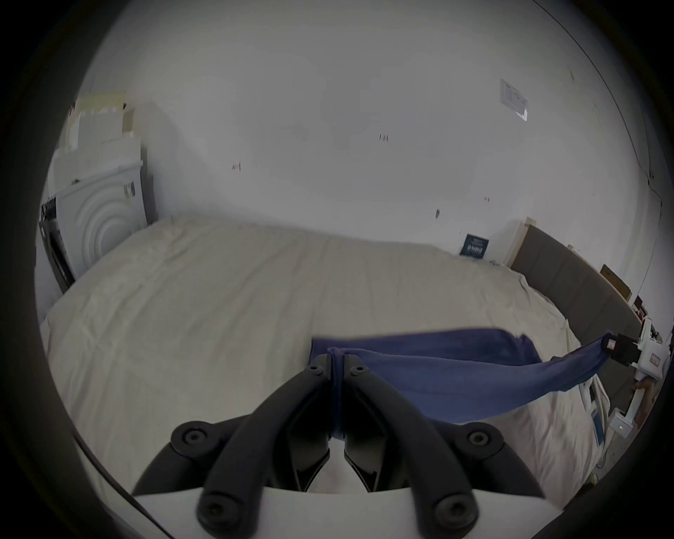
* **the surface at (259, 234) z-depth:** 745 millimeters
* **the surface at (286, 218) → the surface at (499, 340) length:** 947 millimeters
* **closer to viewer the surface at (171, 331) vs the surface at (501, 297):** the surface at (171, 331)
